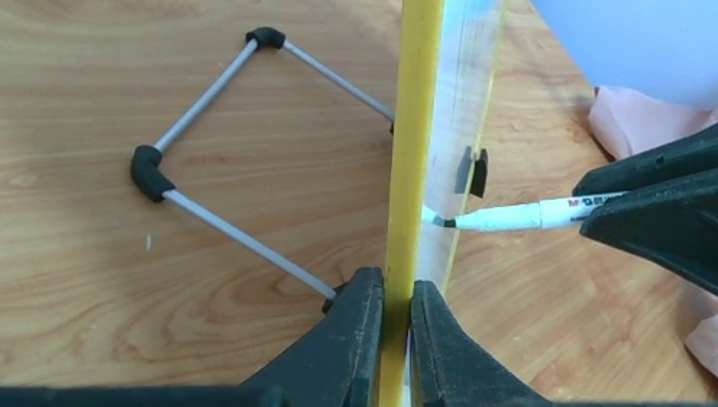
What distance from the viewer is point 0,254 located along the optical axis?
20.9 centimetres

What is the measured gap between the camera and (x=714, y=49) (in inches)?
29.64

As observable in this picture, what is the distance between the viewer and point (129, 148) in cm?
26.6

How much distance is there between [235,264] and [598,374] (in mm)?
265

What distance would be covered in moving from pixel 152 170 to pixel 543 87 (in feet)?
1.637

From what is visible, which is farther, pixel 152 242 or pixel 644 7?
pixel 644 7

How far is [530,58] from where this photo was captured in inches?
26.96

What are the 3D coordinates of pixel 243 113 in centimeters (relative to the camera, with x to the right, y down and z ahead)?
(-5.8, -4.6, 32.4)

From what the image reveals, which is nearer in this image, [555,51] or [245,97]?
[245,97]

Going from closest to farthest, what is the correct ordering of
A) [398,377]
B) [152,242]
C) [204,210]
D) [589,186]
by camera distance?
[398,377], [589,186], [152,242], [204,210]

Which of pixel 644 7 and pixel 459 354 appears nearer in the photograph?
pixel 459 354

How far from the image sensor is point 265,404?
0.116 ft

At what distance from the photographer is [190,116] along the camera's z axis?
29.7cm

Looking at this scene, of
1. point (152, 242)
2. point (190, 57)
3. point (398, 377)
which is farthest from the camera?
point (190, 57)

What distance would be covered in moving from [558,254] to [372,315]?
379mm

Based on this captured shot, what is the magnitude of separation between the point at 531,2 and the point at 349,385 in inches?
35.59

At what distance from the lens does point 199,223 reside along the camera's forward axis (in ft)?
0.875

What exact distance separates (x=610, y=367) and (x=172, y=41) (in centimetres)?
34.2

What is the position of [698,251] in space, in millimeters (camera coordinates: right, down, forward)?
(114, 16, 201)

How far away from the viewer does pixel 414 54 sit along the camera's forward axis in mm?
99

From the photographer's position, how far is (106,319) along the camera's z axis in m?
0.218

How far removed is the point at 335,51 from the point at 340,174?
110mm

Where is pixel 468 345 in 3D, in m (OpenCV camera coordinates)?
(0.017, 0.022, 0.097)
